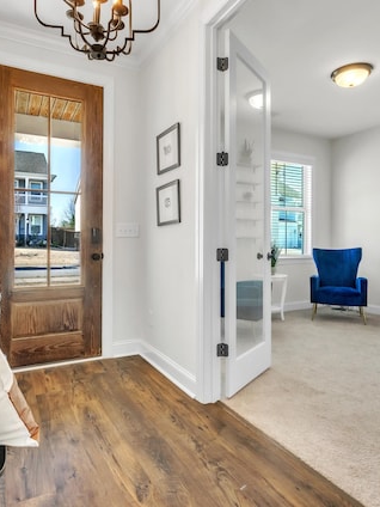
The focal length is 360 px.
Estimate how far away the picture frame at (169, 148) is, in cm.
266.2
